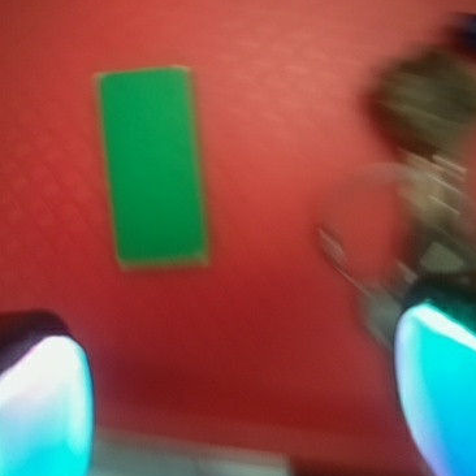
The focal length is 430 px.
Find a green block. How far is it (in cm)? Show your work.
Position in the image: (147, 111)
Opposite edges: (143, 70), (163, 264)
Size in pixels = sqrt((163 - 143)^2 + (264 - 70)^2) = 195 px
Real size ≈ 7.4 cm
Depth = focal length * real size / size in pixels = 430 * 7.4 / 195 = 16.3 cm
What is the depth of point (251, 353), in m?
0.166
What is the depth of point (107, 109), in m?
0.162
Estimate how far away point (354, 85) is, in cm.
16.5
